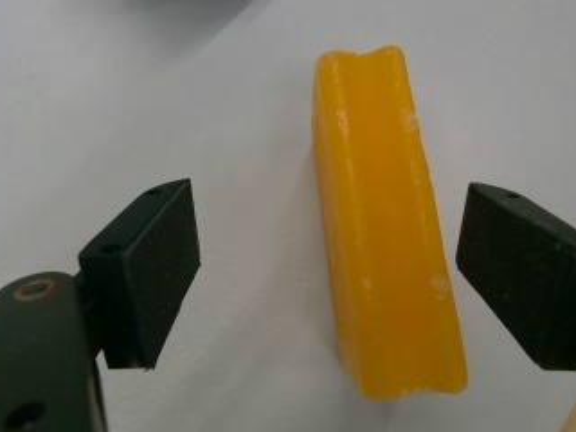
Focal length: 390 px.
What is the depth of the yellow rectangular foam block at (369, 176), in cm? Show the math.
Physical size: about 10.5 cm
Opposite edges: (348, 53), (408, 392)
Apparent size = sqrt((408 - 348)^2 + (392 - 53)^2) = 344 px
Distance from the camera = focal length * physical size / apparent size = 390 * 10.5 / 344 = 11.9 cm
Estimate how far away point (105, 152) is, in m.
0.189
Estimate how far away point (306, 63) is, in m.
0.205
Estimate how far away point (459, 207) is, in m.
0.188
